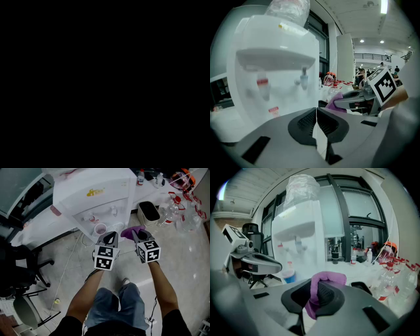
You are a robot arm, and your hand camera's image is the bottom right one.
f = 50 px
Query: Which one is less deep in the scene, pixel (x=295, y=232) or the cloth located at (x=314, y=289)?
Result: the cloth located at (x=314, y=289)
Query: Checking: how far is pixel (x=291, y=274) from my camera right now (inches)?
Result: roughly 8.4 inches
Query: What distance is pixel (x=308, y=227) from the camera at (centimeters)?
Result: roughly 19.2 centimeters
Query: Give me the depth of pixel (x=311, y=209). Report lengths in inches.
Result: roughly 5.8 inches
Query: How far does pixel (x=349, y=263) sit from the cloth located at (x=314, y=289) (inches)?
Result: roughly 29.2 inches
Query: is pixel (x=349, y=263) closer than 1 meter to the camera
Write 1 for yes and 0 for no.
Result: 1
